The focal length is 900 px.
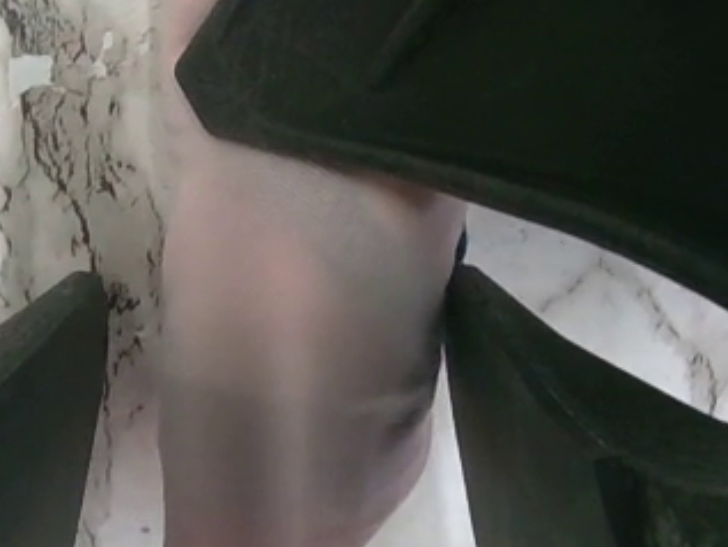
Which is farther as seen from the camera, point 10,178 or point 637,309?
point 637,309

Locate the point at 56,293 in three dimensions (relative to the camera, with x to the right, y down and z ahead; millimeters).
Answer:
(-45, 3, 130)

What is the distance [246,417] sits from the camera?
123 mm

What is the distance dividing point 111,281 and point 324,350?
0.05 meters

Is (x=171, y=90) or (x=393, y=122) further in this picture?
(x=171, y=90)

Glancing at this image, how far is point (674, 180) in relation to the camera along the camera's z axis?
8.1 cm

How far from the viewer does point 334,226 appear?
117mm

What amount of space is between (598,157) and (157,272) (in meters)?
0.09

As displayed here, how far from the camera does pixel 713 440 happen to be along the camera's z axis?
0.263 ft

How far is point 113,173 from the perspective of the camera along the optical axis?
0.484 feet

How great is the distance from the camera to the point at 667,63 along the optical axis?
7.8cm

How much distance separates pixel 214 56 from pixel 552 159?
0.167 ft

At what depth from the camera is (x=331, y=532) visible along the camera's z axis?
13.0 centimetres

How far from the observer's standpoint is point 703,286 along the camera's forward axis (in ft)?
0.26

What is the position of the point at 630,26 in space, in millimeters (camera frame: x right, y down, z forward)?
(24, -22, 79)

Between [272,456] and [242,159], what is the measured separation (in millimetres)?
40

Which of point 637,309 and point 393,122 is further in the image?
point 637,309

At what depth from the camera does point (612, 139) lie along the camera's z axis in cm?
8.4

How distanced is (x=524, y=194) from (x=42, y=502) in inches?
2.66

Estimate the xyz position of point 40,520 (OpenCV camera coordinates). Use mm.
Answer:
(-39, 29, 110)

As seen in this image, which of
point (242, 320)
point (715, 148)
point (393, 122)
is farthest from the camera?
point (242, 320)

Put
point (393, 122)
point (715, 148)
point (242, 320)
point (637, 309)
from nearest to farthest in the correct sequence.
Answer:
point (715, 148) < point (393, 122) < point (242, 320) < point (637, 309)

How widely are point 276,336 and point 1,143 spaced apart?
60 mm
